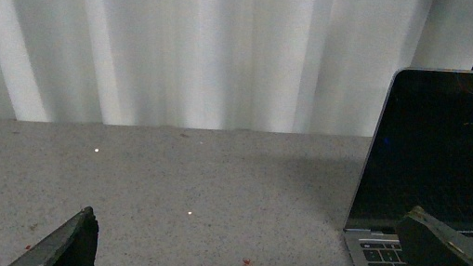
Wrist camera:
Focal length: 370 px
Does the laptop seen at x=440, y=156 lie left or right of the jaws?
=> Right.
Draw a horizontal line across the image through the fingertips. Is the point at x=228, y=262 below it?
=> Yes.
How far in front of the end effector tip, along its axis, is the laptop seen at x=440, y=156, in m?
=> Around 0.24 m.
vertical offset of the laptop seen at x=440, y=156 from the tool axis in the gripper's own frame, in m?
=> 0.13 m down.
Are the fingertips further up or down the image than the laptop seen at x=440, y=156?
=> Down.
